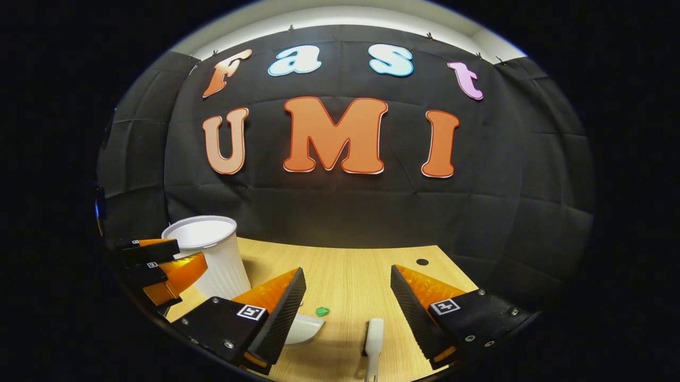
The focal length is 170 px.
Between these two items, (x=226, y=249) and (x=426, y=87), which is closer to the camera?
(x=226, y=249)

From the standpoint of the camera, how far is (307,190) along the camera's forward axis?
1.932 ft

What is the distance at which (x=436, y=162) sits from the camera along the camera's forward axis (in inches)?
21.37

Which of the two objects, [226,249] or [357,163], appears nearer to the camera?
[226,249]

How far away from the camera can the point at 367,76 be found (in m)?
0.464

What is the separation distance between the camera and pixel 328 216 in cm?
61.9

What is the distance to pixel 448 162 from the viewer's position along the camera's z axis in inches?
21.25

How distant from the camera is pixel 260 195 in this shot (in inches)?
24.00

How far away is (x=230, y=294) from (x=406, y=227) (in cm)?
64.7

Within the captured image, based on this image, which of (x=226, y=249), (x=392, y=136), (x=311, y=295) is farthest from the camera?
(x=392, y=136)

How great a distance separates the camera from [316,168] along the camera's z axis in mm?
563

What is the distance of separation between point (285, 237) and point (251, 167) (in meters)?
0.349

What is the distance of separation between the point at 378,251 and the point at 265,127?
2.271 ft

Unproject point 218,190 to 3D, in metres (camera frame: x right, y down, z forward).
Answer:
(-0.537, -0.023, 0.603)

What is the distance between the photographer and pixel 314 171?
56.6 centimetres

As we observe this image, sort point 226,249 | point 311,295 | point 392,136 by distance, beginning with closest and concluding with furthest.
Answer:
1. point 226,249
2. point 311,295
3. point 392,136

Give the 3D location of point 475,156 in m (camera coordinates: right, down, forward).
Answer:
(0.559, -0.184, 0.525)

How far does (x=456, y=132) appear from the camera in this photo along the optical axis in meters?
0.508

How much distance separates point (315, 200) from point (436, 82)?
73.1cm

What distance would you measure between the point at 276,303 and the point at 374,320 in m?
0.307

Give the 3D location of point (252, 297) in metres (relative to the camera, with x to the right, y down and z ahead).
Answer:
(-0.061, 0.081, 0.085)

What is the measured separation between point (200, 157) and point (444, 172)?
3.382ft
